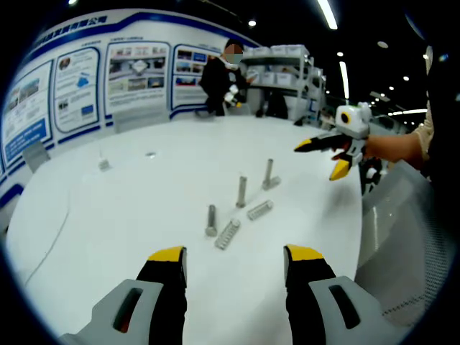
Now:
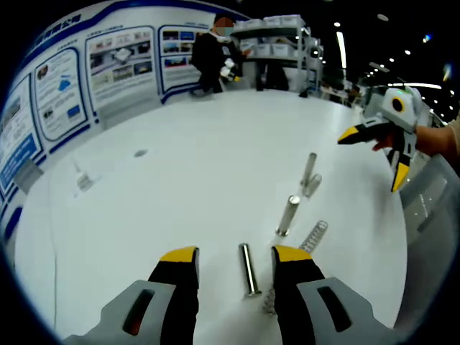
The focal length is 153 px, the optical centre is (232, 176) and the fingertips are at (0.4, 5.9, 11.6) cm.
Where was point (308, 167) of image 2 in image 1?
[267, 169]
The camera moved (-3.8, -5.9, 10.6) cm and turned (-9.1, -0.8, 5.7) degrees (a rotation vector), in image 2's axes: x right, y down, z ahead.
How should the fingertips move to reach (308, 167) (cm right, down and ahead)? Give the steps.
Same point in image 1: (267, 169)
Lens distortion: too large to triangulate
Depth by eye ≈ 21.0 cm
Right of the camera ≈ 11.5 cm
Down from the camera ≈ -1.3 cm
From the fingertips = (right, down, depth) - fingertips = (11.5, -1.3, 21.0) - (0.4, 5.9, 11.6) = (11.1, -7.2, 9.4) cm
Between the fingers? no
